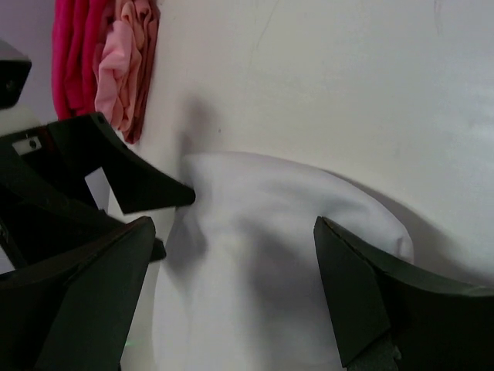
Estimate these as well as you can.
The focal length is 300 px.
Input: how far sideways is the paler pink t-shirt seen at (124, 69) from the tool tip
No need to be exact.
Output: For the paler pink t-shirt seen at (124, 69): 0.16 m to the left.
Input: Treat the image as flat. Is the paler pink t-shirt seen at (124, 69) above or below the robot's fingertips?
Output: The paler pink t-shirt seen at (124, 69) appears above the robot's fingertips in the image.
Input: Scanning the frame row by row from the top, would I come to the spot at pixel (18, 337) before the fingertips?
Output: No.
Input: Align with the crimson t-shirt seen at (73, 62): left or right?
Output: Left, judging by the image.
